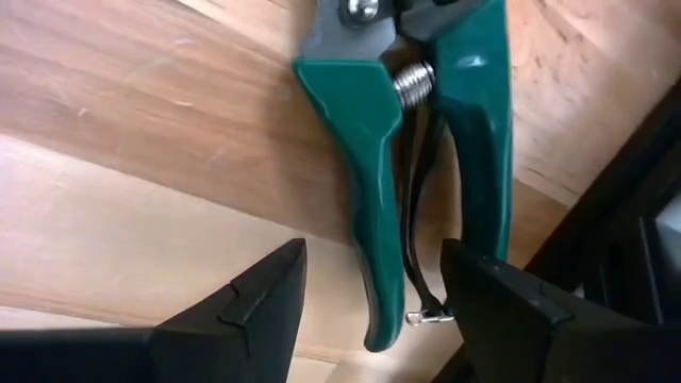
To move the green-handled pruner at (427, 138) onto the spot of the black frame rail at (616, 213) by the shortest path, which way does it go in the image, left or right? Right
If you listed the objects in the order a Hebrew reader scans a line, which comes last, the black frame rail at (616, 213) or the green-handled pruner at (427, 138)? The green-handled pruner
